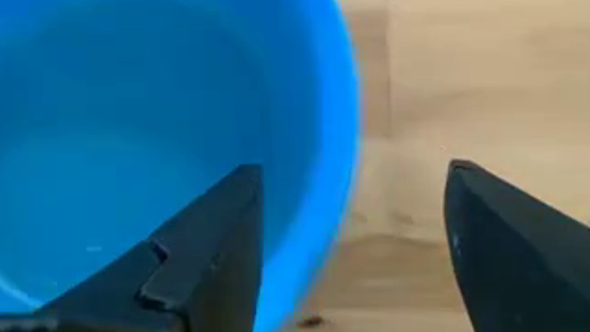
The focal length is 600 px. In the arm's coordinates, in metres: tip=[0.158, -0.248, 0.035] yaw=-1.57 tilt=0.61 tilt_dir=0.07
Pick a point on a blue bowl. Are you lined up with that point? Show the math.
Blue bowl: pixel (61, 43)
Spot straight below the gripper: (352, 205)
Offset right in the image ≈ -0.078 m
Offset up in the image ≈ 0.041 m
Image right, in the arm's axes = (cos(yaw), sin(yaw)) = (cos(-1.57), sin(-1.57)) = (0.001, -1.000)
Image up, in the arm's axes = (-sin(yaw), cos(yaw)) = (1.000, 0.001)
Move = offset right × image right + offset up × image up = -0.078 × (0.001, -1.000) + 0.041 × (1.000, 0.001) = (0.041, 0.078) m
Goal = tip + move = (0.158, -0.248) + (0.041, 0.078) = (0.199, -0.170) m
Distance to move = √(0.041² + 0.078²) = 0.088 m
Lined up (within 0.02 m)? 0.088 ≥ 0.02, so no
